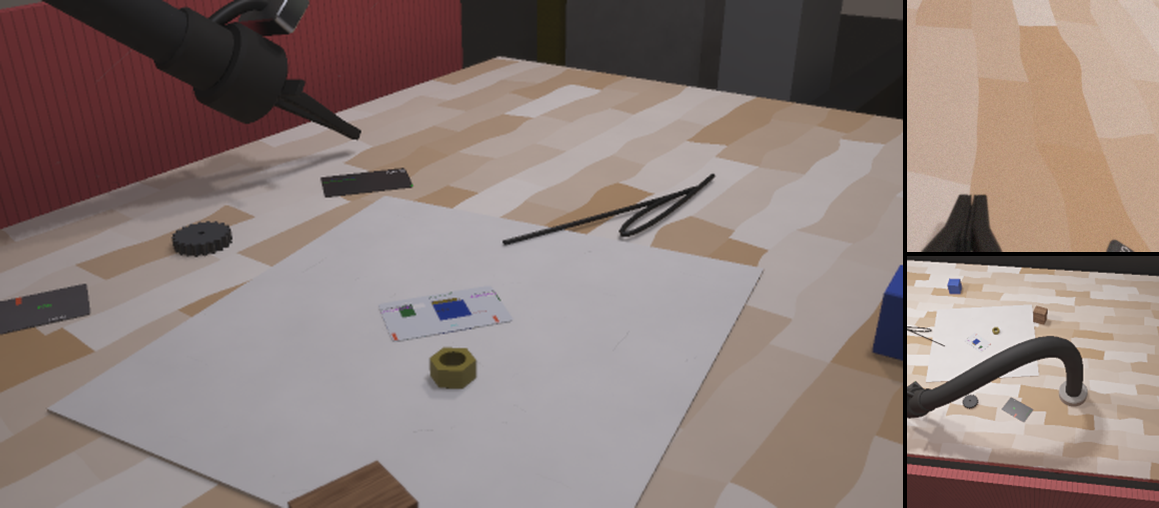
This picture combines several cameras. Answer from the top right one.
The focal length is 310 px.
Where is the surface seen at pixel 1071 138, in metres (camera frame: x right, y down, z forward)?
(0.025, 0.009, 0.211)

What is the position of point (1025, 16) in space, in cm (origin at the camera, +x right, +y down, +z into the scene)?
(-0.7, -10.8, 30.7)

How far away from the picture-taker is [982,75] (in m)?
0.233

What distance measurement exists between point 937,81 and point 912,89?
0.063 ft

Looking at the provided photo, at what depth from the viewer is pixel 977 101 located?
21.3cm

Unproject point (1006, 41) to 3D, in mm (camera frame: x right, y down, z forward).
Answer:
(-24, -73, 270)

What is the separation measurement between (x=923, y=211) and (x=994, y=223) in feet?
0.120

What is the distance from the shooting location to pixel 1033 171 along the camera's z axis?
0.185 metres

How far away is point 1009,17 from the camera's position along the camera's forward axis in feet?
0.982

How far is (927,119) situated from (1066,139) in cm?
9.1

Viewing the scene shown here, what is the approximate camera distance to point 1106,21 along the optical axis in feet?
1.112

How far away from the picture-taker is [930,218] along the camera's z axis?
150 millimetres

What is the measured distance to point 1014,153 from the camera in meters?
0.191

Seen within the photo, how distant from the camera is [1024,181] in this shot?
0.588ft

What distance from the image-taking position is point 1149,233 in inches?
7.00
